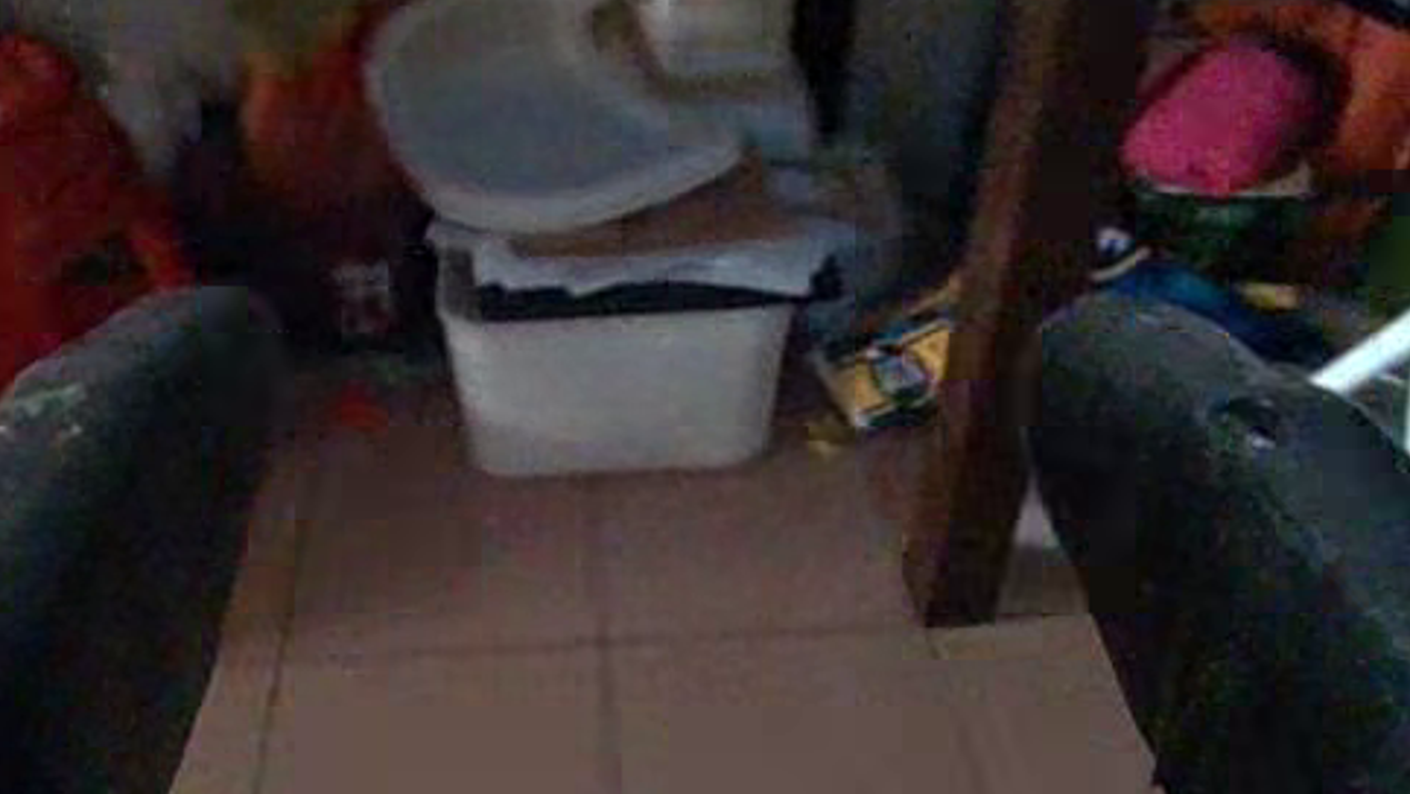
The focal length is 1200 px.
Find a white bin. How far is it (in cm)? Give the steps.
Pixel: (611, 389)
Edge pixels: (452, 367), (771, 404)
Apparent size = sqrt((771 - 452)**2 + (404 - 367)**2) = 321 px
Real size ~ 29.1 cm
Depth = focal length * real size / apparent size = 1200 * 29.1 / 321 = 108.8 cm
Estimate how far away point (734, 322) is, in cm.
101.5
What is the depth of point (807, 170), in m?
1.105
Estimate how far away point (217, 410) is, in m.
0.086
